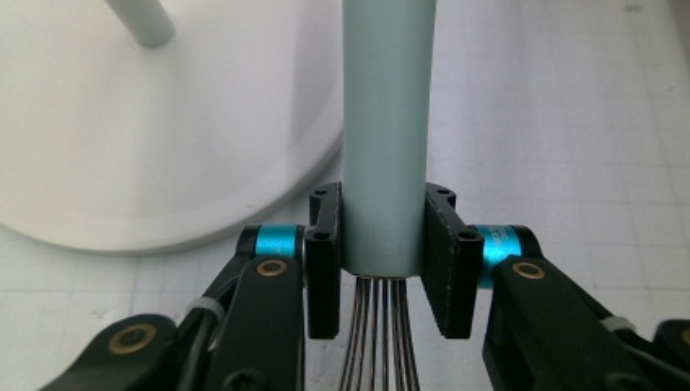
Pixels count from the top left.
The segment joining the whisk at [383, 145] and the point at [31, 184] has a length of 152 millimeters.
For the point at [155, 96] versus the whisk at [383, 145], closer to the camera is the whisk at [383, 145].
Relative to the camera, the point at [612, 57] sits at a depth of 190 millimeters.
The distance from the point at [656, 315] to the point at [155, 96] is 243 millimeters.
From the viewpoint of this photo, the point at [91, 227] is 140 millimeters away.
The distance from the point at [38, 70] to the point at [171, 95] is 61 millimeters.
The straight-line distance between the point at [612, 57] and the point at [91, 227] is 267 millimeters.
